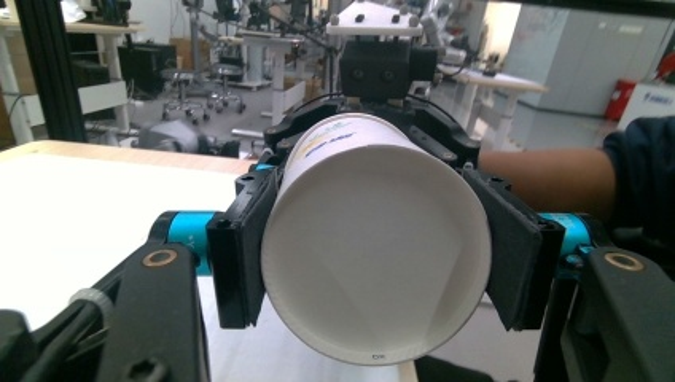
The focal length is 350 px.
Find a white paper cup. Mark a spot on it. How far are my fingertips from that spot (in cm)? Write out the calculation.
Where the fingertips would meet: at (369, 209), depth ≈ 11.2 cm
White paper cup: at (376, 239), depth ≈ 8.3 cm
Ahead = object depth - fingertip depth = 8.3 - 11.2 = -2.9 cm
Right of the fingertips ≈ -0.1 cm
Down from the fingertips ≈ 0.6 cm
Straight-line distance = √(ahead² + right² + down²) = √((-2.9)² + (-0.1)² + 0.6²) = 3.0 cm
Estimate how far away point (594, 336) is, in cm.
6.9
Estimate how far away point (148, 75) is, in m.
3.345
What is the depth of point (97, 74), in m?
2.262
